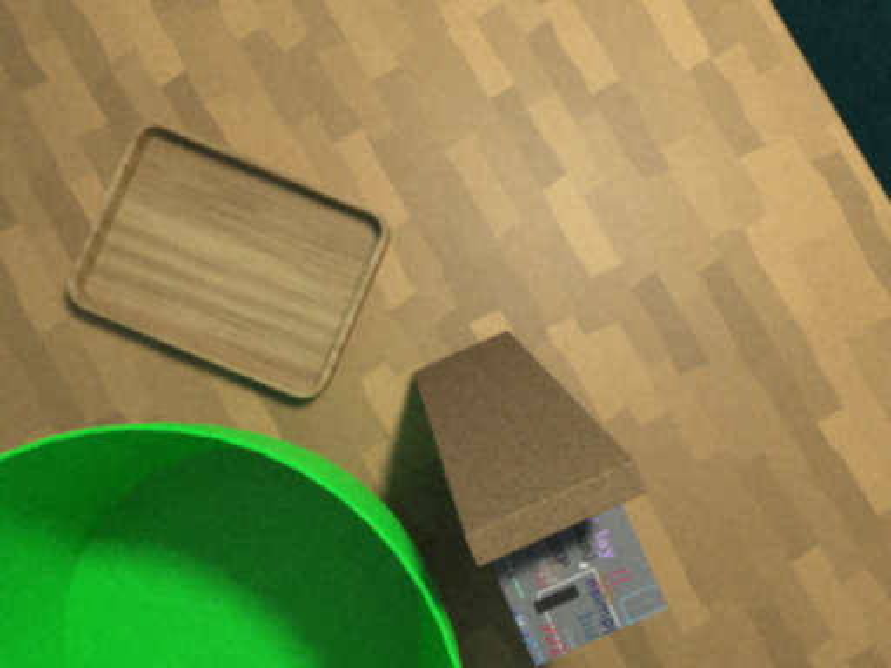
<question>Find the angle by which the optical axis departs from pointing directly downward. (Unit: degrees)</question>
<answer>3</answer>
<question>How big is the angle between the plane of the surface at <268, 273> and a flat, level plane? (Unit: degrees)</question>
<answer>0</answer>
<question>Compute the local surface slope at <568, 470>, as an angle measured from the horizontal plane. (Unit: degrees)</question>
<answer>74</answer>
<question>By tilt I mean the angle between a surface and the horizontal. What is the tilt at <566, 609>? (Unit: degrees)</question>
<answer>0</answer>
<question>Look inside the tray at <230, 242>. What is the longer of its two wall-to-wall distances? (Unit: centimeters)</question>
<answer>14</answer>
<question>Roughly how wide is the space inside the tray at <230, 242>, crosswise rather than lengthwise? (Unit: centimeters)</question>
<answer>10</answer>
